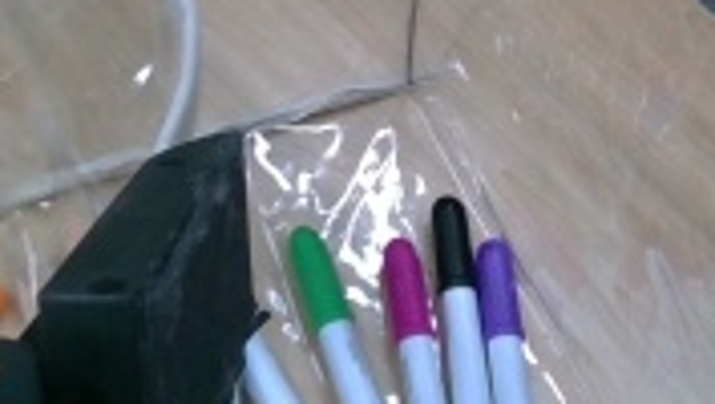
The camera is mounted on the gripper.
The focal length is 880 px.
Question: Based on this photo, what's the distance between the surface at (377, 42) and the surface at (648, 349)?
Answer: 0.200 meters

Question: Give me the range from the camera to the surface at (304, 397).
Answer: 0.348 meters

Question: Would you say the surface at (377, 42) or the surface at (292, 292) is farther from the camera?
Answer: The surface at (377, 42)

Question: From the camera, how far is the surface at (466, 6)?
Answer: 0.471 meters

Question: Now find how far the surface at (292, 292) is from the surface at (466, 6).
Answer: 0.195 meters

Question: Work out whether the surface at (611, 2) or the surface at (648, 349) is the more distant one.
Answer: The surface at (611, 2)

